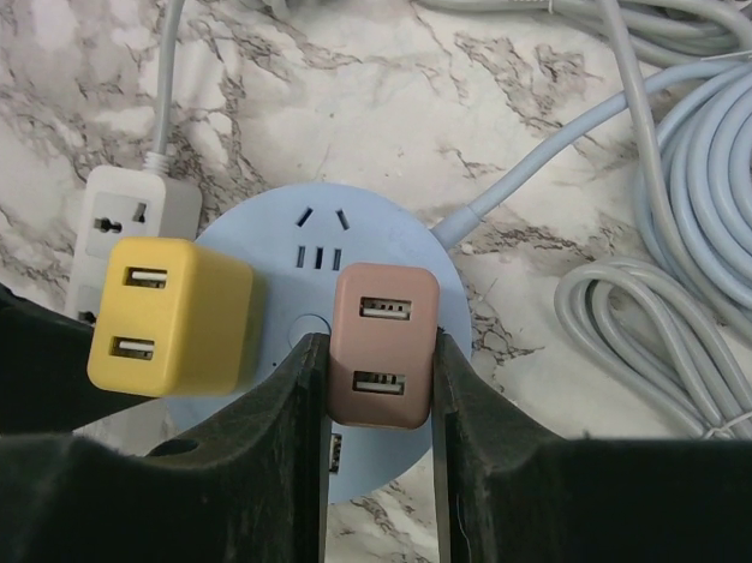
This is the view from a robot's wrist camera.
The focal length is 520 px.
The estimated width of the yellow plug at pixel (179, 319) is 0.05 metres.
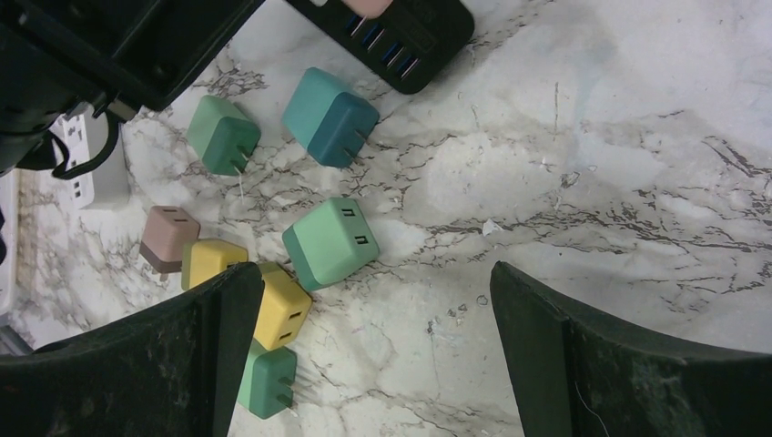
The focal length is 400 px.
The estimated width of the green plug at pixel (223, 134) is 0.05 metres.
